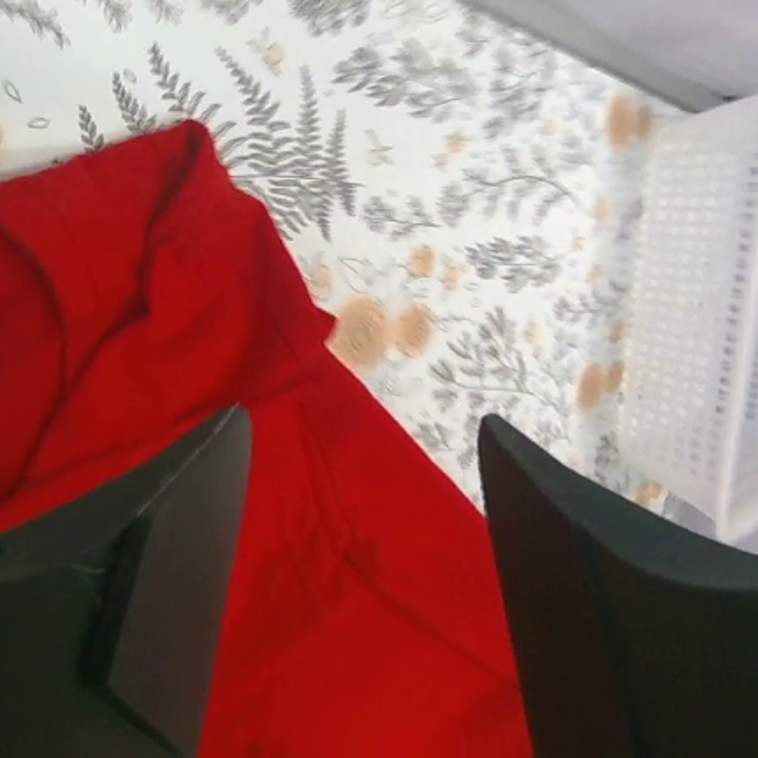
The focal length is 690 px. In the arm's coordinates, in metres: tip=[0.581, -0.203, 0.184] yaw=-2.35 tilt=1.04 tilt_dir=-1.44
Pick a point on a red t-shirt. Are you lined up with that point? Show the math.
Red t-shirt: pixel (81, 354)
Spot straight below the gripper: (80, 355)
Gap right in the image ≈ 0.001 m
Gap up in the image ≈ 0.001 m
Image right, in the arm's axes = (cos(yaw), sin(yaw)) = (cos(-2.35), sin(-2.35)) = (-0.703, -0.711)
Image up, in the arm's axes = (-sin(yaw), cos(yaw)) = (0.711, -0.703)
Move = gap right · image right + gap up · image up = 0.001 · (-0.703, -0.711) + 0.001 · (0.711, -0.703) = (0.000, -0.001) m
Target = tip + move = (0.581, -0.203) + (0.000, -0.001) = (0.581, -0.204) m
Distance to move = √(0.000² + (-0.001)²) = 0.001 m
Lined up (within 0.02 m)? 0.001 < 0.02, so yes
